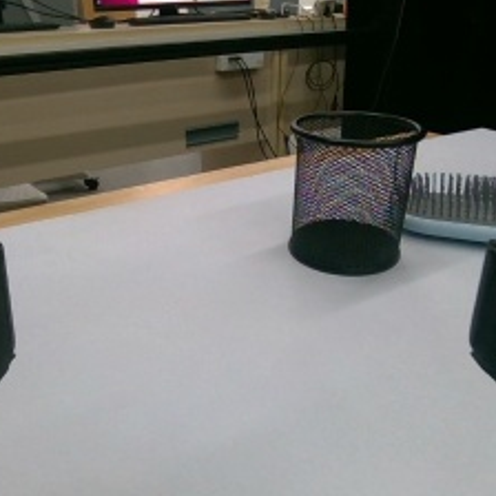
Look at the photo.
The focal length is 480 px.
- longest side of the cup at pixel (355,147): 12.5 cm
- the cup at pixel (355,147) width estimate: 7.5 cm
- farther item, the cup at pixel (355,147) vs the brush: the brush
